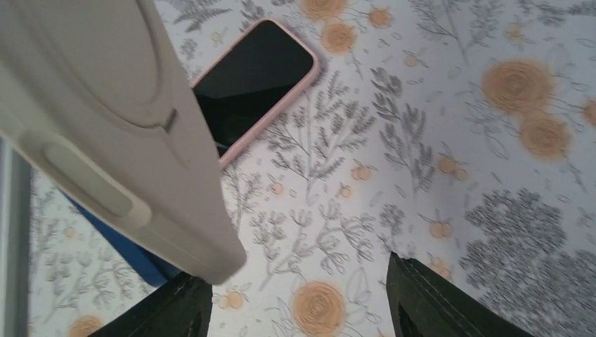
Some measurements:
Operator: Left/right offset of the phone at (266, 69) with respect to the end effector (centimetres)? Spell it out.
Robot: left four centimetres
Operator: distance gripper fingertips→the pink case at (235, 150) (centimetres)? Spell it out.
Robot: seventeen centimetres
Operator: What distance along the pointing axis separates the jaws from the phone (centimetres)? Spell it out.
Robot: nineteen centimetres
